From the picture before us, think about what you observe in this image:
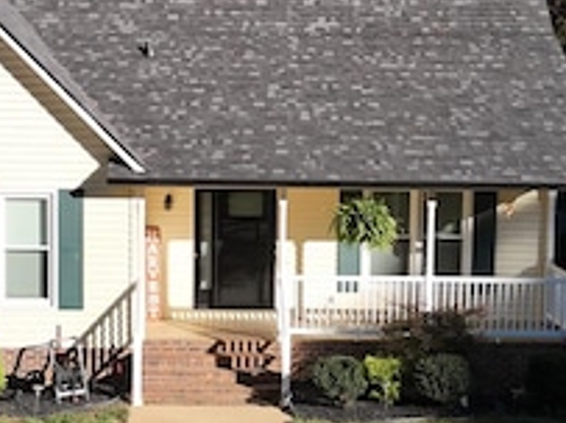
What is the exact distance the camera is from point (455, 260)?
17.9m

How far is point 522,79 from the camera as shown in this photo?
1753 cm

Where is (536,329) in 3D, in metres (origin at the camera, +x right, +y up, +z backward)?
(3.65, -1.71, -15.95)

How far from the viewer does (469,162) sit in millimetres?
15969

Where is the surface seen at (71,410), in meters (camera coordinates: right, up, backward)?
(-2.79, -2.62, -14.24)

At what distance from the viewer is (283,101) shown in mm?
16823

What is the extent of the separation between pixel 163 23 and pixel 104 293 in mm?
4956

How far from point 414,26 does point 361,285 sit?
4.90 metres

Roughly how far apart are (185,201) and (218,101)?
1897 millimetres

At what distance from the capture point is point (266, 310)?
710 inches

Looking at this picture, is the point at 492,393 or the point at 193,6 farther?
the point at 193,6

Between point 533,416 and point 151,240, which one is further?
point 151,240

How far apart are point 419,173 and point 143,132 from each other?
407 cm

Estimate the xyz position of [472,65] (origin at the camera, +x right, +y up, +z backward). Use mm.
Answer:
(3021, 2340, -17712)

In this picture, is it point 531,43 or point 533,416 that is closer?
point 533,416

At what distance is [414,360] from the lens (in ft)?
49.0

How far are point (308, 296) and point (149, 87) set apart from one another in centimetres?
409

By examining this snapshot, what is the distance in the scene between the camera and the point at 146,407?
14622mm

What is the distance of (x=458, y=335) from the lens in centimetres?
1524

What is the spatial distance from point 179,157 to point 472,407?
5.36 meters

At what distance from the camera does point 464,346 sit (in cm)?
1534
